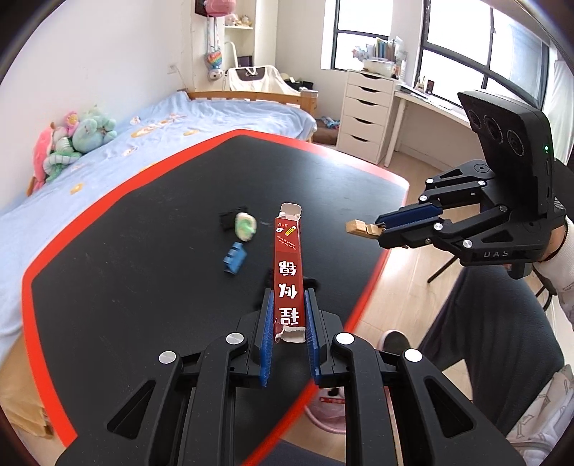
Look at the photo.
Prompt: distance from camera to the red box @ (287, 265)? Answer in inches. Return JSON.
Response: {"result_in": 5.0}

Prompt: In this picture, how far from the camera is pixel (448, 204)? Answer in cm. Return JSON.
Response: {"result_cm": 15.5}

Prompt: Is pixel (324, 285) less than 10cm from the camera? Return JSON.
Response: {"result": false}

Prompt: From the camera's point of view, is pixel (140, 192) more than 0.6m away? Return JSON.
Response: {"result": false}

